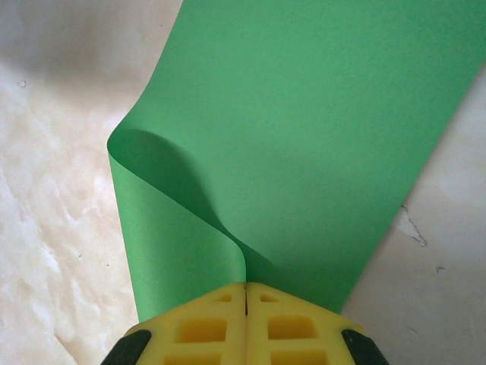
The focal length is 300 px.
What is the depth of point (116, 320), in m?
0.118
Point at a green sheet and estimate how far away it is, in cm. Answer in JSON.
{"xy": [282, 129], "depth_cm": 9.3}
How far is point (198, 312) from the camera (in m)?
0.072
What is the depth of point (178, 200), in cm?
10.3
